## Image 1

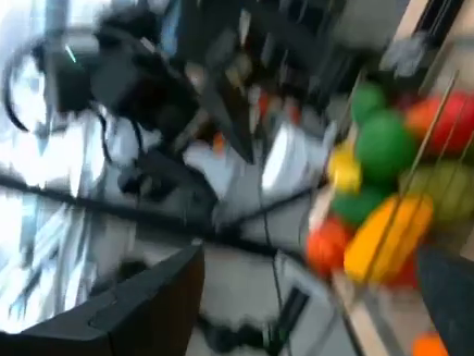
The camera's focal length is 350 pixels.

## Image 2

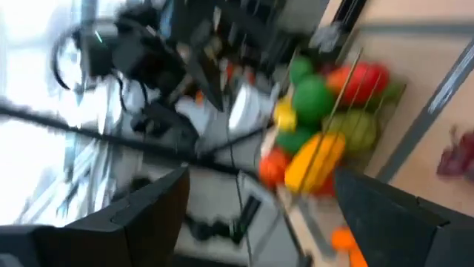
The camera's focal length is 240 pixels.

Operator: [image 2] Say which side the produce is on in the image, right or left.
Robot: Right.
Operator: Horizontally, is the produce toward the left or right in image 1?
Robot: Right.
